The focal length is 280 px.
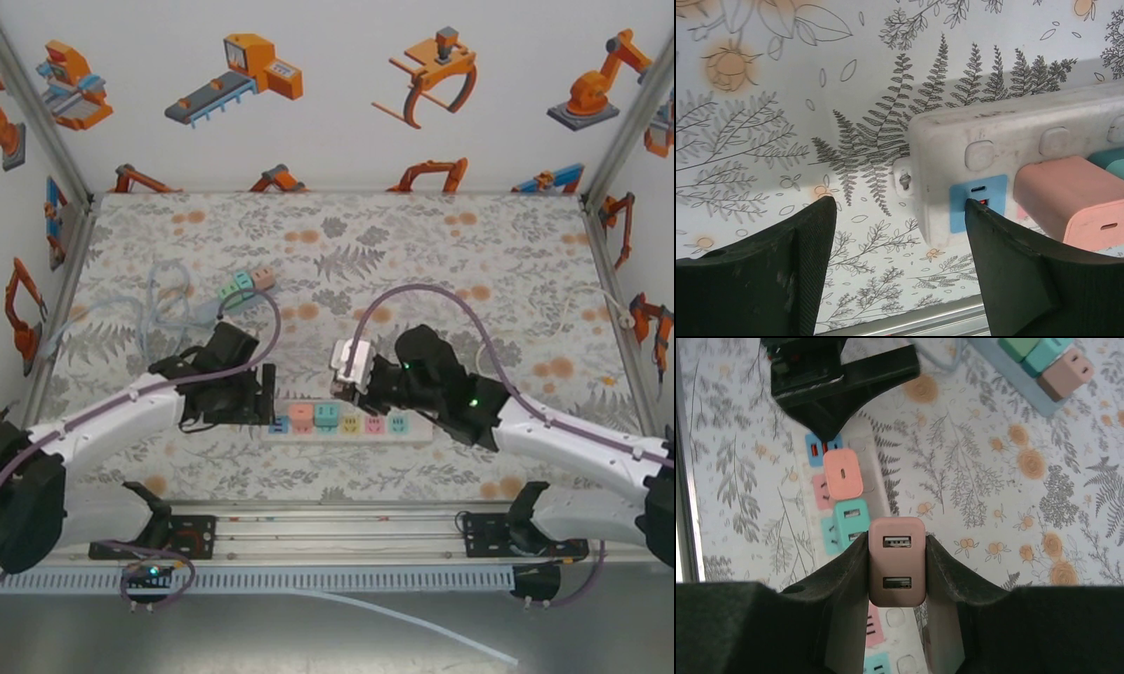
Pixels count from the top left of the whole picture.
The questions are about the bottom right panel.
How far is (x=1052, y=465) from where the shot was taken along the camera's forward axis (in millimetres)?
366

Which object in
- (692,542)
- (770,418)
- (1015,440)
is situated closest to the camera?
(692,542)

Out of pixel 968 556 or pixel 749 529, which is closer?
pixel 749 529

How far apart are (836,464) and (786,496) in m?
0.087

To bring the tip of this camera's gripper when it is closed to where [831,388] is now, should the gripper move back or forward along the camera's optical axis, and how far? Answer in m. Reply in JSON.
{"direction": "forward", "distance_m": 0.032}

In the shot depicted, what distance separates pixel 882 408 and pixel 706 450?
18.9 cm

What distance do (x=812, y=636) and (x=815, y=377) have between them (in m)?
0.170

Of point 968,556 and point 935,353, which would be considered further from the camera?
point 935,353

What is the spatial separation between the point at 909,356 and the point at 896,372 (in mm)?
14

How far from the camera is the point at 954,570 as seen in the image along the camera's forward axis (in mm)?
94

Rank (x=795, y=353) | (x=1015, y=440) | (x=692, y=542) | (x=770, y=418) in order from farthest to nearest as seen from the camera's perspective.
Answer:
(x=1015, y=440) → (x=770, y=418) → (x=692, y=542) → (x=795, y=353)

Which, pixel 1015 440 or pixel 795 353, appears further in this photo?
pixel 1015 440

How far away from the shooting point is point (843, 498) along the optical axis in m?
0.215

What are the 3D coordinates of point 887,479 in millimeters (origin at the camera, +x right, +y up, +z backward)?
(-16, 28, -305)

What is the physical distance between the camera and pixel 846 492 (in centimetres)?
21.7

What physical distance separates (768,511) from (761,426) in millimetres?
91

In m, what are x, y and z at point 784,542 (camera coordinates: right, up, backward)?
(-0.113, -0.036, -0.266)

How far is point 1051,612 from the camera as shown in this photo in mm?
33

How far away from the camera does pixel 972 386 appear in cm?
36.3

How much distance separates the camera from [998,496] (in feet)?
1.098

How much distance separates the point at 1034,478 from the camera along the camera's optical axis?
354mm

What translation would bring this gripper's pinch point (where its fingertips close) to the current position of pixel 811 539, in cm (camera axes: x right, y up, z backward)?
(-7.8, -1.1, -9.5)

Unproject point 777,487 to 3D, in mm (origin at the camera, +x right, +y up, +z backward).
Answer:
(-125, 18, -276)

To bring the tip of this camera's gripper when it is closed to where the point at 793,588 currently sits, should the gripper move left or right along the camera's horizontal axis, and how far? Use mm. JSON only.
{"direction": "left", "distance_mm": 28}

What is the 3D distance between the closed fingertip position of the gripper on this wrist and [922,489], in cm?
17.0

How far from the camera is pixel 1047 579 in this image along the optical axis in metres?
0.326

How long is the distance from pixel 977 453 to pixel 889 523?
0.252 m
